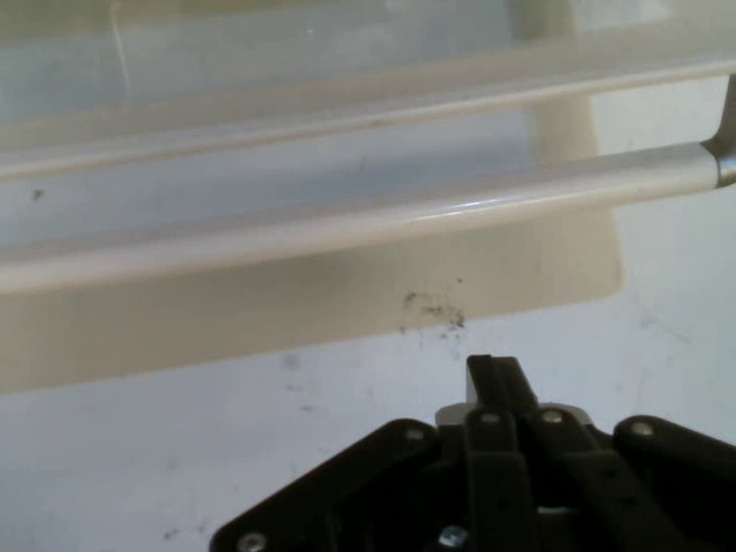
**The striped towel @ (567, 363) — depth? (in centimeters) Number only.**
Not in the image.

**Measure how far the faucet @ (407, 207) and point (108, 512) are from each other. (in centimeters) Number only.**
Not in view.

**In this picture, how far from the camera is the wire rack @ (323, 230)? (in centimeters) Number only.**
Wire rack not found.

